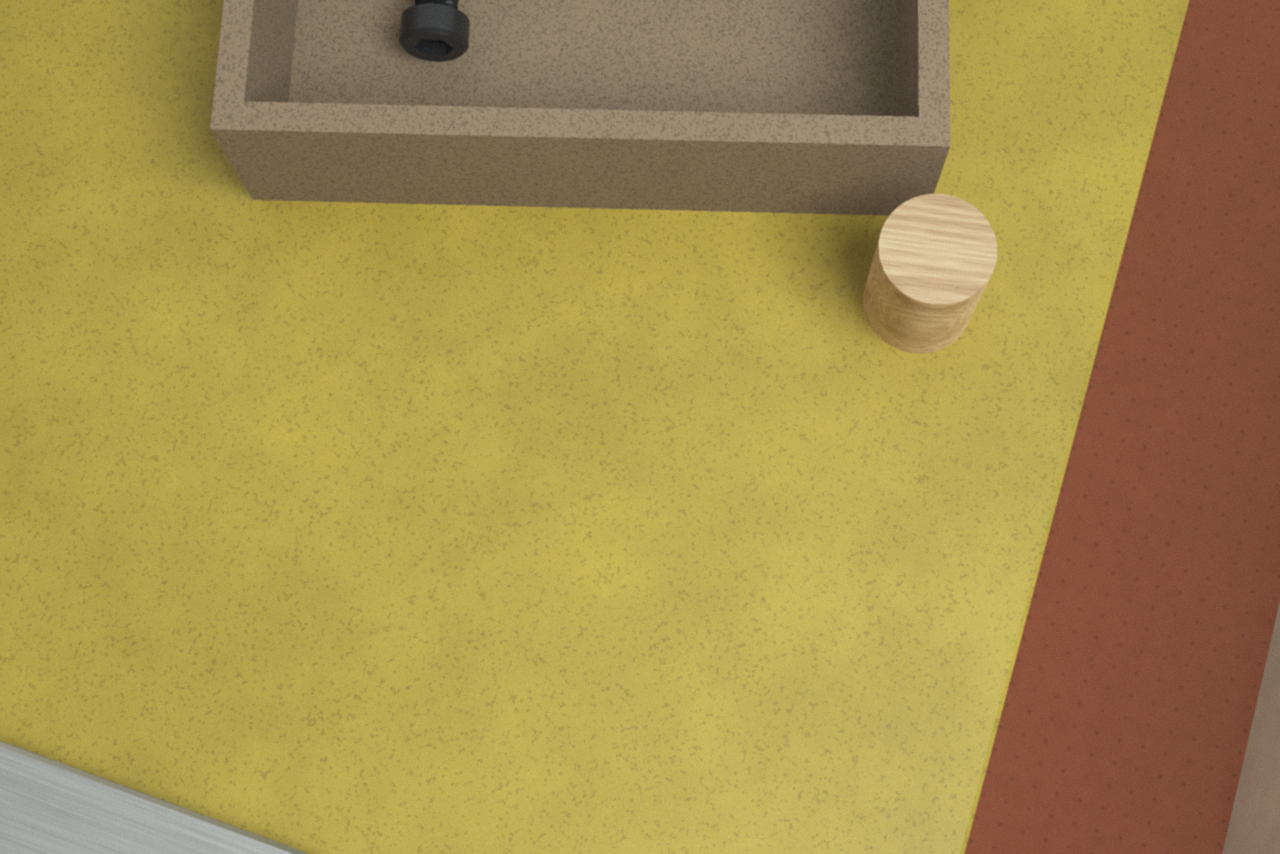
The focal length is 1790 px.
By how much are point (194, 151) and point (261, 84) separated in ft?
0.218

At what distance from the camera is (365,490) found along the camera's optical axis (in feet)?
2.506

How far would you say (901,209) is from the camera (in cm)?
72.3

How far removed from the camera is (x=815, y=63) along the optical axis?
808 mm

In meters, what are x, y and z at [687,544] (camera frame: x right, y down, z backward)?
(0.020, 0.050, -0.755)

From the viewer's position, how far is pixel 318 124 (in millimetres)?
727

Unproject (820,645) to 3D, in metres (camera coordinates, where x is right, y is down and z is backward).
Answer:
(0.075, 0.091, -0.742)

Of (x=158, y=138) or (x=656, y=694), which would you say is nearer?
(x=656, y=694)

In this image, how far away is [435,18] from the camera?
78.4cm

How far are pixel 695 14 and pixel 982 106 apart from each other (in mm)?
137

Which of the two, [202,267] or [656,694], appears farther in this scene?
[202,267]

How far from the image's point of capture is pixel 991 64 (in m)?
0.809

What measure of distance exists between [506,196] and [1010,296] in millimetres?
225

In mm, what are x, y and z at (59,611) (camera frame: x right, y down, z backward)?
(-245, 78, -753)

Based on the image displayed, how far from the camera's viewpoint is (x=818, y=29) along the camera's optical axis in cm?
81.2

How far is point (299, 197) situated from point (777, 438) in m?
0.238

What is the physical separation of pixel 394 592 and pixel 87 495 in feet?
0.460

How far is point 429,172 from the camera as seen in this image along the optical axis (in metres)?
0.763

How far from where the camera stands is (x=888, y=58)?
2.650 ft

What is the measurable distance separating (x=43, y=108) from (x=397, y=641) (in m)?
0.298
